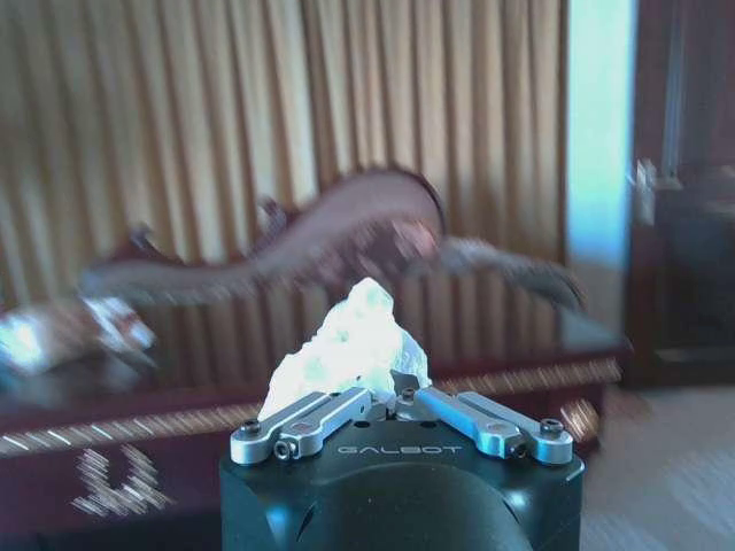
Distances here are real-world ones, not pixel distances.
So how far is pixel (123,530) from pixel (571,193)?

Roughly 2.35 meters

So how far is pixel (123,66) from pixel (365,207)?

Roughly 1.52 meters

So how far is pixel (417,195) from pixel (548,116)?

Roughly 1.21 meters

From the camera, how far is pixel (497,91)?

Roughly 2.62 meters

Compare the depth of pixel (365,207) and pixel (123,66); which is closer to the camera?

Pixel (365,207)

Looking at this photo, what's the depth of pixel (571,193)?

Roughly 2.29 meters

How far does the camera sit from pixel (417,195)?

Roughly 2.06 meters

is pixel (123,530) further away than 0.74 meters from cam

No

